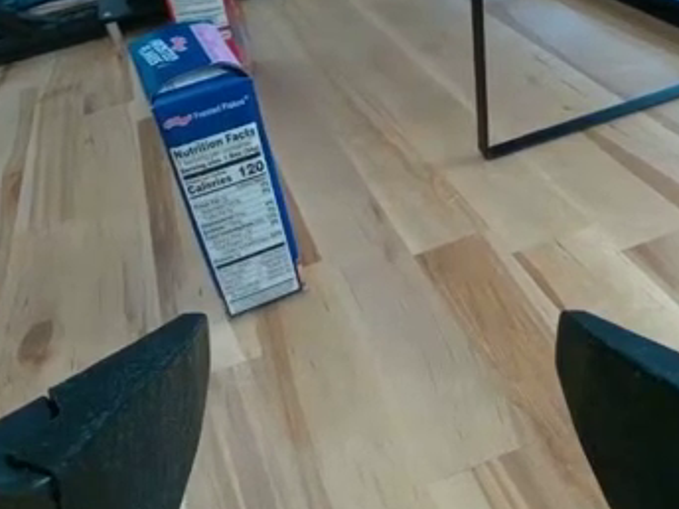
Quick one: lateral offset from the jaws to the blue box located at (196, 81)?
6.3 centimeters left

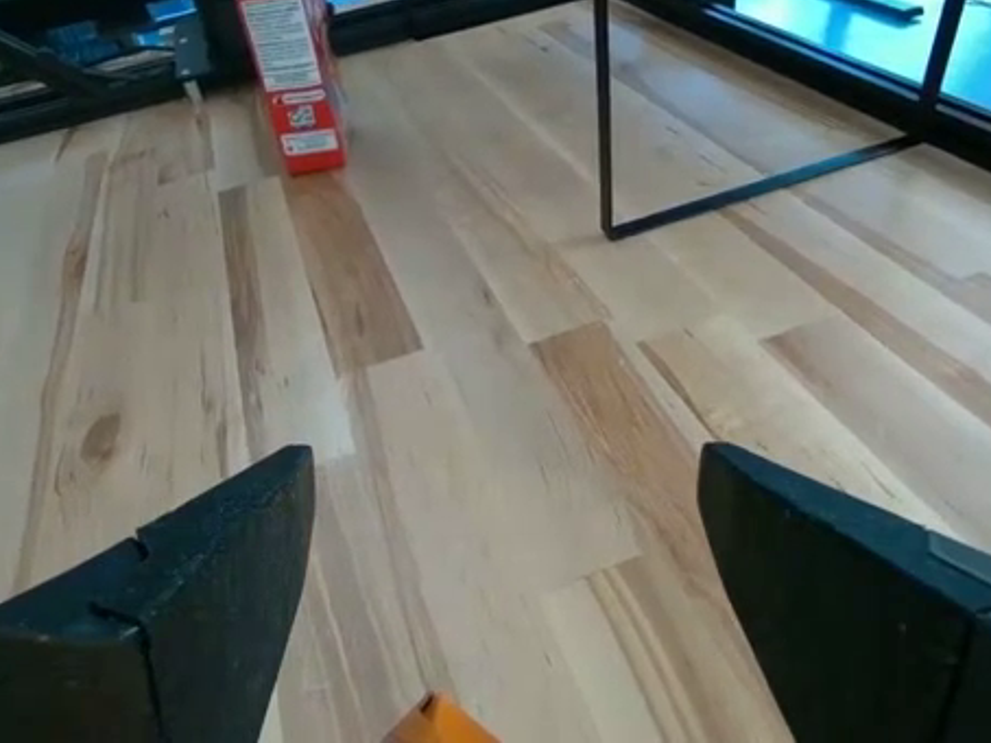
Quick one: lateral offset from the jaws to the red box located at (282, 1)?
11.1 centimeters left

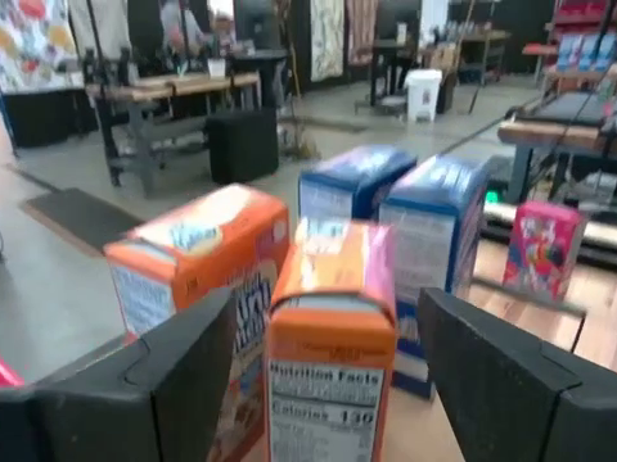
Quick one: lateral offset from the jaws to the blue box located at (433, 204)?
5.4 centimeters right

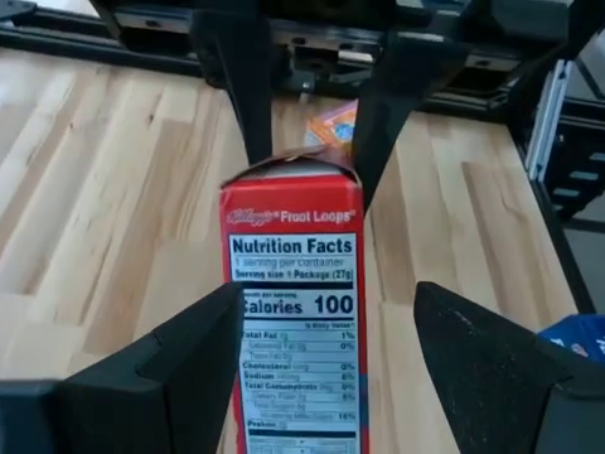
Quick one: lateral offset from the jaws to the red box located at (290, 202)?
1.2 centimeters left

